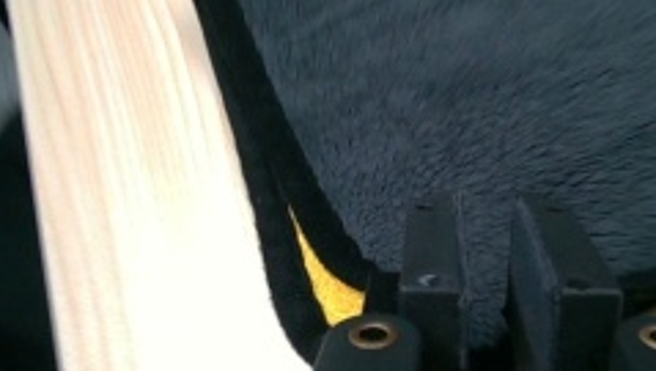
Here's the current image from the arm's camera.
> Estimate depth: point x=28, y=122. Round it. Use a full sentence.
From where the picture was taken, point x=28, y=122 is about 0.22 m away.
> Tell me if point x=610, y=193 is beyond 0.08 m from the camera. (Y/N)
Y
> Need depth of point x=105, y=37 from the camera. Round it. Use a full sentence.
Seen from the camera, point x=105, y=37 lies at a depth of 0.23 m.
